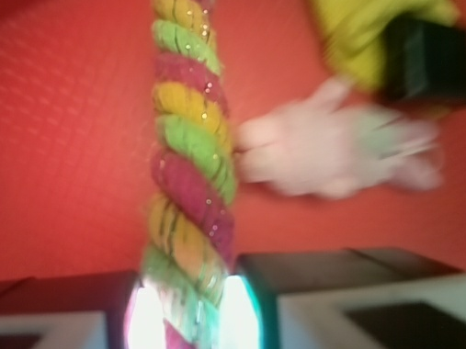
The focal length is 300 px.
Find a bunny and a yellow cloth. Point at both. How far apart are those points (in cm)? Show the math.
Bunny: at (325, 152), depth ≈ 12.5 cm
Yellow cloth: at (367, 8), depth ≈ 13.8 cm
Gap in the image plane ≈ 7.7 cm
Depth gap = 13.8 - 12.5 = 1.3 cm
Distance = √(gap in the image plane² + depth gap²) = √(7.7² + 1.3²) = 7.8 cm
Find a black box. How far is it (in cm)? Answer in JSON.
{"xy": [426, 59], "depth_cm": 13.3}
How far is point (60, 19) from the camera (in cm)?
15.4
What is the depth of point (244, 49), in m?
0.16
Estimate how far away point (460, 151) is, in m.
0.16
